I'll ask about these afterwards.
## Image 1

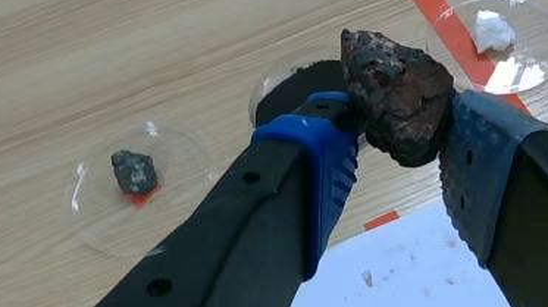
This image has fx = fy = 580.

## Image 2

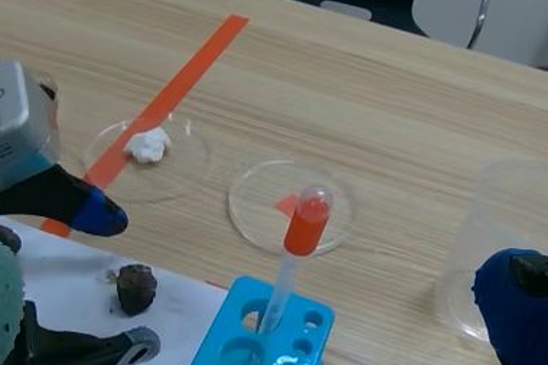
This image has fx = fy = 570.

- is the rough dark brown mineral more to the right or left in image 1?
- Right
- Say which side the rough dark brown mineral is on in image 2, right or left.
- Left
